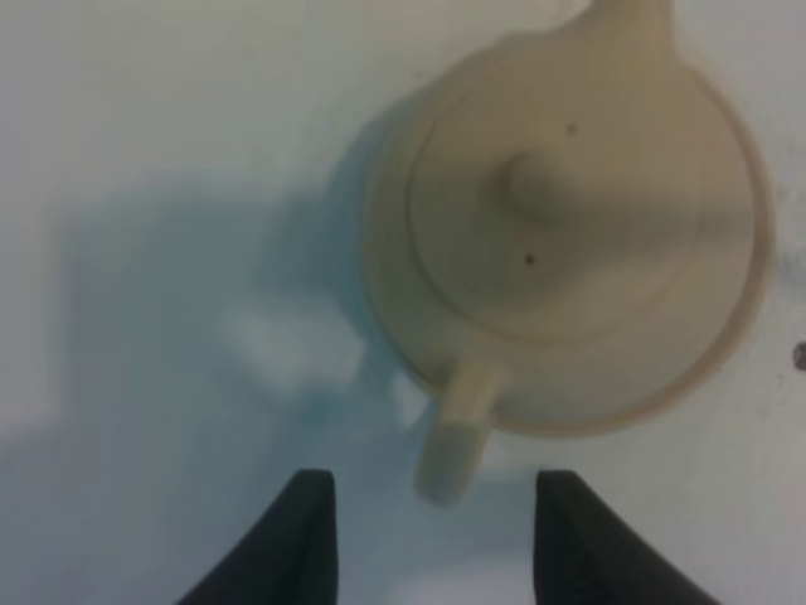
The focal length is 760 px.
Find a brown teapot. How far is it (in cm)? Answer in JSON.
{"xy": [573, 214], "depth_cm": 20.5}
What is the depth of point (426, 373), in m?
0.22
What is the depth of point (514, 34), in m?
0.23
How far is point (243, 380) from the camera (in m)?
0.24
